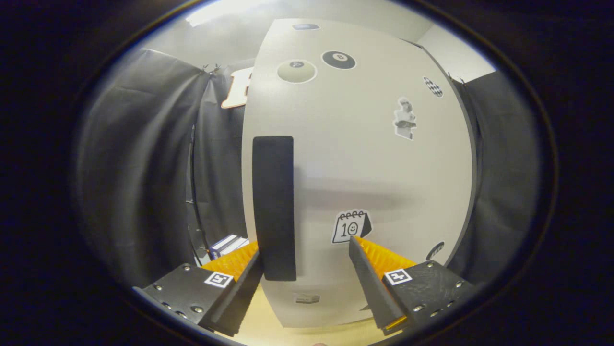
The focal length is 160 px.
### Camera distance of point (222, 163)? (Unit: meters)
Its depth is about 0.677 m.

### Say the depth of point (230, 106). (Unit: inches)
It's about 25.5 in away.

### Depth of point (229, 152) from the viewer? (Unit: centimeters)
Its depth is about 67.2 cm.

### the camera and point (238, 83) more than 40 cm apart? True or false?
true

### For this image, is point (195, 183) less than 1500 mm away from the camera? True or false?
true

